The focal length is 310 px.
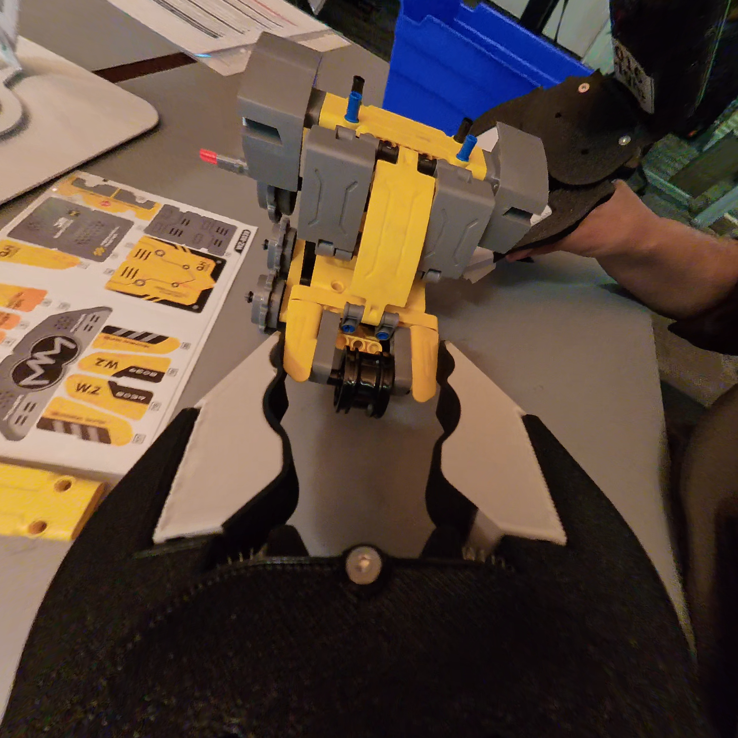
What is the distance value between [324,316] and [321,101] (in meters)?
0.08

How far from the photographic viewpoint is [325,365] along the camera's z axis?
12.5cm

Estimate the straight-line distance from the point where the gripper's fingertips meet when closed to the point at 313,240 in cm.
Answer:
5.1

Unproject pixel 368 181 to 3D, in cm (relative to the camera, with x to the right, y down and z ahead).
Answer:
(0.0, -6.7, 11.1)

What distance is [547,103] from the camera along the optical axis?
0.632ft

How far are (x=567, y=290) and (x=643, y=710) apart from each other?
1.213 ft

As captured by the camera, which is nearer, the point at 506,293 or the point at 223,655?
the point at 223,655

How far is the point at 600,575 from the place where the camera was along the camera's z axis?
55 millimetres

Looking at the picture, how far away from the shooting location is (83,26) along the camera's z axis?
0.984 feet

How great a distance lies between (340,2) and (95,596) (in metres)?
4.22

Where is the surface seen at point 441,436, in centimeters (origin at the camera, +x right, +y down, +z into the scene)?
(4.8, 4.4, 20.4)

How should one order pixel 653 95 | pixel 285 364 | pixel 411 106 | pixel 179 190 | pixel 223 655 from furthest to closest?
pixel 411 106, pixel 179 190, pixel 653 95, pixel 285 364, pixel 223 655

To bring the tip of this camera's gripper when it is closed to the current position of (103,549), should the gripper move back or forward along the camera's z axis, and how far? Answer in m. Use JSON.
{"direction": "back", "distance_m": 0.095}

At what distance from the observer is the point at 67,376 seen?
0.16 meters

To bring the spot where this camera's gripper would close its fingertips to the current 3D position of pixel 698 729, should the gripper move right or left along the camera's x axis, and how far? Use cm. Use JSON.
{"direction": "right", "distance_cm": 4.2}

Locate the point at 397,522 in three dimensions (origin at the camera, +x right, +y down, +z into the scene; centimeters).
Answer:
(1.6, 8.5, 17.2)

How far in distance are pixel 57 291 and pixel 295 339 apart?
158 mm

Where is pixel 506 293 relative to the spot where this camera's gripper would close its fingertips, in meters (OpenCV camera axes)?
(0.134, -0.059, 0.149)

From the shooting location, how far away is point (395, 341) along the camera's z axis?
137 millimetres

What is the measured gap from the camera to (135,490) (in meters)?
0.07

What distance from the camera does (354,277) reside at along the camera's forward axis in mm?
123

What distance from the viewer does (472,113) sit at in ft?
1.13

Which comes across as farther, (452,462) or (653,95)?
(653,95)

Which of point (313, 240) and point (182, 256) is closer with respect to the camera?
point (313, 240)

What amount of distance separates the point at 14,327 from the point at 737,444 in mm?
458

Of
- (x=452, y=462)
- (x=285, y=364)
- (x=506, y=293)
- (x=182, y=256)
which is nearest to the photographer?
(x=452, y=462)

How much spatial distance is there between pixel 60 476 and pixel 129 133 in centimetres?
26.5
